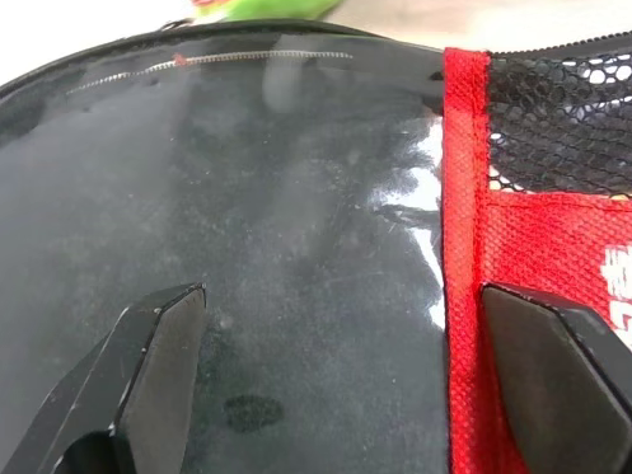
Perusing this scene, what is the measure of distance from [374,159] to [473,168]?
24mm

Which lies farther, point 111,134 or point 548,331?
point 111,134

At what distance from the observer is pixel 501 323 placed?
0.097 meters

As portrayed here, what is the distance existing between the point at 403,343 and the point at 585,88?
7.8cm

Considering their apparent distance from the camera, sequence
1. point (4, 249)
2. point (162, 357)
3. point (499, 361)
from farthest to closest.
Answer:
point (4, 249)
point (499, 361)
point (162, 357)

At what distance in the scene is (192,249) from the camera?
120 mm

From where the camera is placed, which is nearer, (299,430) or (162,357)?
(162,357)

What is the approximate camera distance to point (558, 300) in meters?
0.087

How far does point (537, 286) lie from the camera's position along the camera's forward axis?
0.104m

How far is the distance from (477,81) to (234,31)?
0.073 metres

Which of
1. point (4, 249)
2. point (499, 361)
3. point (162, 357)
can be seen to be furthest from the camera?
point (4, 249)

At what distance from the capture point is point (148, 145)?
137 millimetres

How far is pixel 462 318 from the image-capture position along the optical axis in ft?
0.342

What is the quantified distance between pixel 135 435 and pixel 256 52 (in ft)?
0.388

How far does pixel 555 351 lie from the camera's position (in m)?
0.077

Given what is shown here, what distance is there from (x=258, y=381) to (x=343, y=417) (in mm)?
19

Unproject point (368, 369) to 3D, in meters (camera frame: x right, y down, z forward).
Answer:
(0.011, 0.027, 0.102)

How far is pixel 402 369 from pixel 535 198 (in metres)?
0.049

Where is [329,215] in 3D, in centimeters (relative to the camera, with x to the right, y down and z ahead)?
(0.3, -0.5, 12.2)

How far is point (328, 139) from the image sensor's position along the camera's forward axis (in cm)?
13.3

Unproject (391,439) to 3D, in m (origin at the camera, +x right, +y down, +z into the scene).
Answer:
(0.014, 0.039, 0.095)

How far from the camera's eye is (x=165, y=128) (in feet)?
0.459
